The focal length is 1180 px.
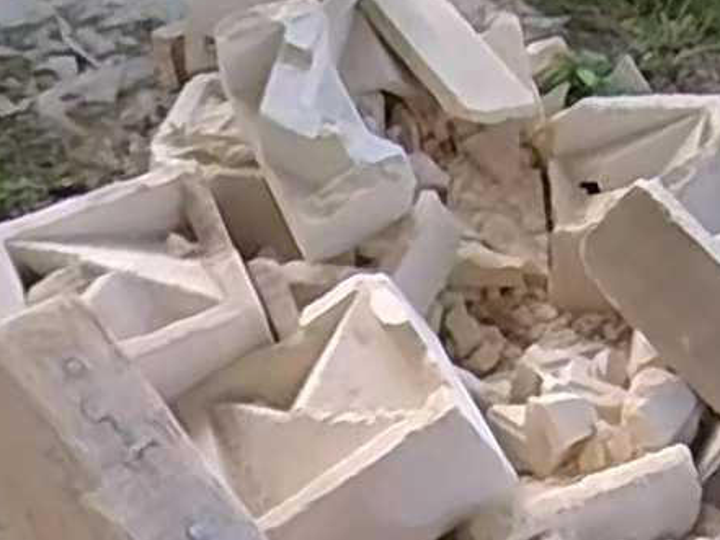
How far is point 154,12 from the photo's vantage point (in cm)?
155.6

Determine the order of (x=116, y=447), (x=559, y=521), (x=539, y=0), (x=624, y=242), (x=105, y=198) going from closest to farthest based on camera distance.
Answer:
(x=116, y=447) < (x=559, y=521) < (x=624, y=242) < (x=105, y=198) < (x=539, y=0)

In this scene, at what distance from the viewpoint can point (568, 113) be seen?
1201 mm

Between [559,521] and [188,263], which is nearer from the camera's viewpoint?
[559,521]

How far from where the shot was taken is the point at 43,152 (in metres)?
1.299

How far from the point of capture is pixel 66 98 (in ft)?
4.659

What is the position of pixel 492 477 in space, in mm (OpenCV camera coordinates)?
(95, 148, 836)

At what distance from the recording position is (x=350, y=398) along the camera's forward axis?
34.56 inches

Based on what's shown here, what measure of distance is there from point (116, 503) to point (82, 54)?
114.8 centimetres

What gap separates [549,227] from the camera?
1.168 meters

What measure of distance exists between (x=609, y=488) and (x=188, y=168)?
1.546ft

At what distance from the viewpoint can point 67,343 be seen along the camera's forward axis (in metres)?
0.438

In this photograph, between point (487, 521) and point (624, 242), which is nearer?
point (487, 521)

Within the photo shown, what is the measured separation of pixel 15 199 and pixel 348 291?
0.415m

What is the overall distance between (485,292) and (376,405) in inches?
10.69

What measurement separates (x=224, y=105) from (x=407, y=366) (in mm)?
361

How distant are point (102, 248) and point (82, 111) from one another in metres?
0.420

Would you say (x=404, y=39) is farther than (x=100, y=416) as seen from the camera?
Yes

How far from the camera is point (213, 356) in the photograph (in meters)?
0.942

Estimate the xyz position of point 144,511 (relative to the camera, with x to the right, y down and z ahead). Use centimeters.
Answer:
(-7.6, 8.5, 42.0)

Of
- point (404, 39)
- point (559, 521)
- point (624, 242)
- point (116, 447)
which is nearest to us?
point (116, 447)

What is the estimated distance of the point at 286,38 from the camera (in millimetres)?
1021

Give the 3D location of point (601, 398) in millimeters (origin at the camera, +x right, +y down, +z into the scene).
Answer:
(198, 106, 953)
